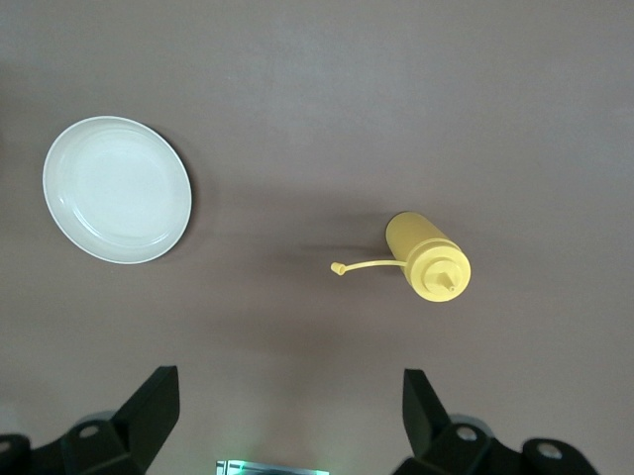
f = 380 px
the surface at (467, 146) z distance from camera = 509 millimeters
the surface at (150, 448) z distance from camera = 125 millimeters
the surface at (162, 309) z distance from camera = 582 millimeters
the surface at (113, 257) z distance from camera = 539 millimeters
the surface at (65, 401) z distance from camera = 630 millimeters
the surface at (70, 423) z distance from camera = 641 millimeters
